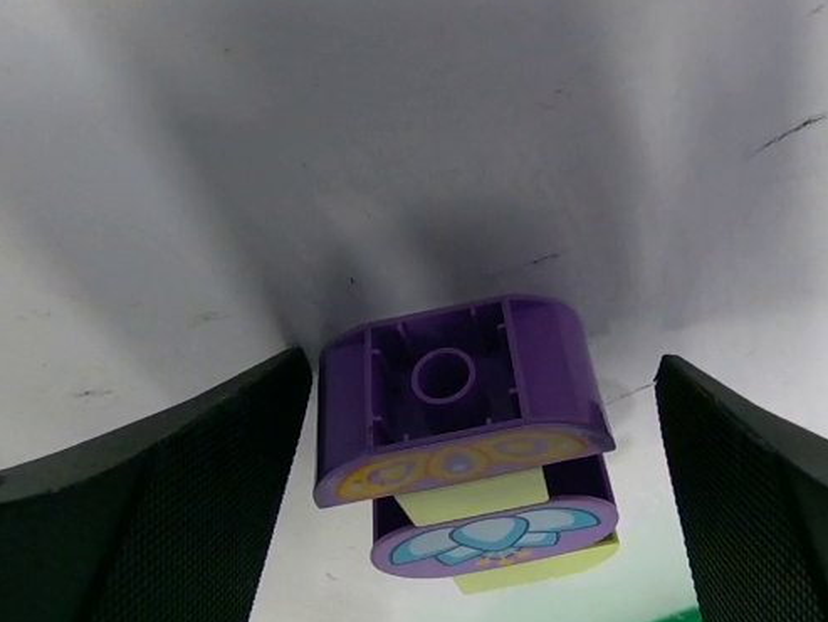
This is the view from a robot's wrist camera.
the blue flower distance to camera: 6.4 inches
